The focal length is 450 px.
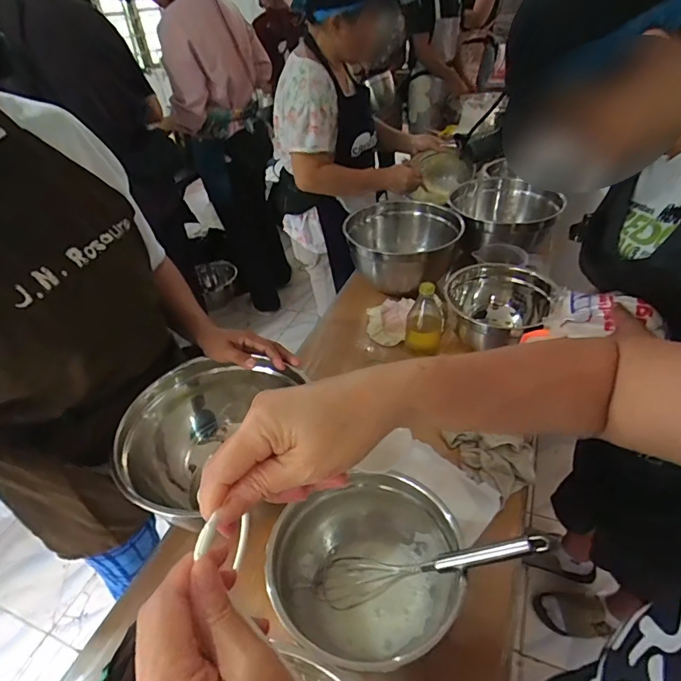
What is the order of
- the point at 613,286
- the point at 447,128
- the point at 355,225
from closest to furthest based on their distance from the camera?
the point at 613,286 < the point at 355,225 < the point at 447,128

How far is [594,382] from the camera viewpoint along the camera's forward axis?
30.3cm

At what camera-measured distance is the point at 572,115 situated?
0.571 metres

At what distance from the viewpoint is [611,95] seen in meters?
0.532

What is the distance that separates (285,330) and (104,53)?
1311 millimetres

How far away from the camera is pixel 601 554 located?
2.968 ft

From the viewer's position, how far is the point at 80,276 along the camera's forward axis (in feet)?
1.797

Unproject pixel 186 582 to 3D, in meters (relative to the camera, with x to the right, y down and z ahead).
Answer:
(-0.076, 0.120, 0.224)

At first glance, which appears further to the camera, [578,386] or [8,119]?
[8,119]

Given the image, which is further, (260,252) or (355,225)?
(260,252)

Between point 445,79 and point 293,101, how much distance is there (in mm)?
1515

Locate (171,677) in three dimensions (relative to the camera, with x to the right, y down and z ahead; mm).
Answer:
(-72, 143, 192)

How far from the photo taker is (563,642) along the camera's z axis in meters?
1.085

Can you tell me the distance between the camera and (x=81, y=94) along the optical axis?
123.9 cm

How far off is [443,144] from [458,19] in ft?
4.362

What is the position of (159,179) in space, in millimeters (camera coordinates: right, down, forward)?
(-612, -545, 1515)

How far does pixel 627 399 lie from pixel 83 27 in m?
1.503

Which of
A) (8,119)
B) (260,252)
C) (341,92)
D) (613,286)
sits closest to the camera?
(8,119)

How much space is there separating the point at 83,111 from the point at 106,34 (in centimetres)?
21.6

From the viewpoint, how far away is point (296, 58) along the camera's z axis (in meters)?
1.073

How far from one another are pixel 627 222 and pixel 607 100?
0.167m

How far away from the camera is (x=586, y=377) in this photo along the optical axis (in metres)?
0.303

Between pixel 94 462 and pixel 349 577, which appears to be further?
pixel 94 462
